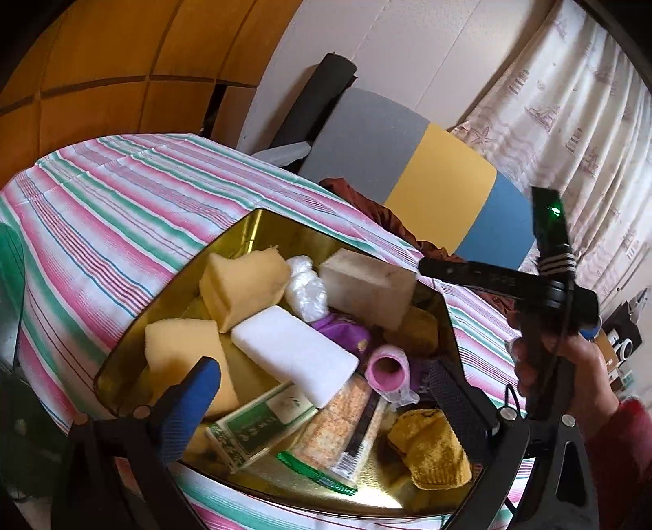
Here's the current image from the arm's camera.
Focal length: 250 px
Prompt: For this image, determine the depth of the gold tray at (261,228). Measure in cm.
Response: The distance between the lens and the gold tray at (261,228) is 31 cm.

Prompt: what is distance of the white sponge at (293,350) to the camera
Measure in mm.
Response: The white sponge at (293,350) appears at a camera distance of 197 mm.

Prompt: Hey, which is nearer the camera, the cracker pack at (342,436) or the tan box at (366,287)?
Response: Of the cracker pack at (342,436) and the tan box at (366,287), the one in front from the camera's view is the cracker pack.

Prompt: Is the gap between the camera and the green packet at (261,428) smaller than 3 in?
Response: No.

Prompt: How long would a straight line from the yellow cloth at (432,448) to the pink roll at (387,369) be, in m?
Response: The straight-line distance between the yellow cloth at (432,448) and the pink roll at (387,369) is 0.08 m.

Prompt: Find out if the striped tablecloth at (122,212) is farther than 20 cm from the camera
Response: Yes.

